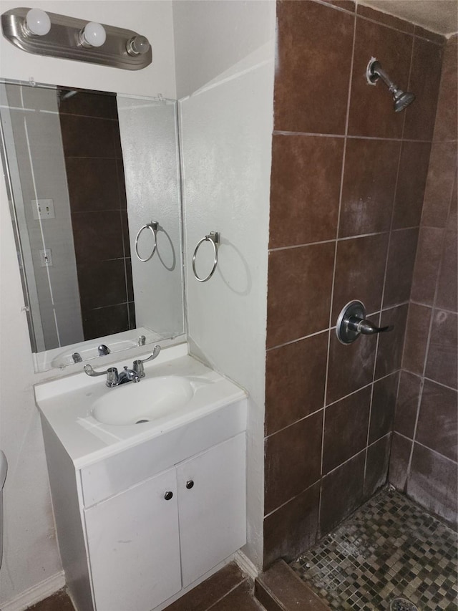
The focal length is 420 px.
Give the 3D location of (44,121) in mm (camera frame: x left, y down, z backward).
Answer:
(556, -555, -1257)

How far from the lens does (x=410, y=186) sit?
5.05ft

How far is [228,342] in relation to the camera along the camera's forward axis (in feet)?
4.77

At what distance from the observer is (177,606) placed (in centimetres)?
146

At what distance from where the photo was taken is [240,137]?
3.98 feet

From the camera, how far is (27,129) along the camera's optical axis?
123 centimetres

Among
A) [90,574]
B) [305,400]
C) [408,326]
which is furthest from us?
[408,326]

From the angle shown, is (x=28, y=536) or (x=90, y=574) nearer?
(x=90, y=574)

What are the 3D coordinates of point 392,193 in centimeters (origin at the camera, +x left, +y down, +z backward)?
(-58, -40, -148)

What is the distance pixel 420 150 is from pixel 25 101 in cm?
133

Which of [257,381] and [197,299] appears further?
[197,299]

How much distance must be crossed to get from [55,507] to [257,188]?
4.17 feet

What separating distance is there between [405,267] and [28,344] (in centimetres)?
140

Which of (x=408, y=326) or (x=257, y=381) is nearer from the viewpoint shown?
(x=257, y=381)

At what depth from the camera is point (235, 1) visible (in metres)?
1.15

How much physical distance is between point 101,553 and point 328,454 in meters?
0.86

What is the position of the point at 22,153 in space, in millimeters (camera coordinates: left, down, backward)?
(608, -446, -1227)

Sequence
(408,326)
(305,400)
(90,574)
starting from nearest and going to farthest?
(90,574)
(305,400)
(408,326)

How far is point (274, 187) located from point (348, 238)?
38cm

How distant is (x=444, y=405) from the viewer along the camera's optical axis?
1.67 m

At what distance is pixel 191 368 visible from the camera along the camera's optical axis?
1589 mm

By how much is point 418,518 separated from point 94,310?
62.5 inches

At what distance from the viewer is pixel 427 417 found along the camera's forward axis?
1.74 m
